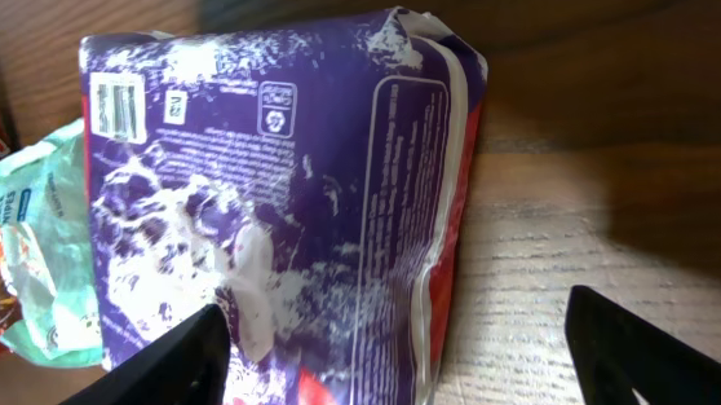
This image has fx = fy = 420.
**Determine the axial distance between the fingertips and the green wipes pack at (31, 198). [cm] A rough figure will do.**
10 centimetres

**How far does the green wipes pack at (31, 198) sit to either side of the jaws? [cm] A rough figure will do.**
Left: 17 centimetres

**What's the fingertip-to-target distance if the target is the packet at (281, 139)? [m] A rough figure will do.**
0.05 metres

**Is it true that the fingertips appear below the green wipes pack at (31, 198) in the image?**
Yes

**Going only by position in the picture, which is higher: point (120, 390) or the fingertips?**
The fingertips

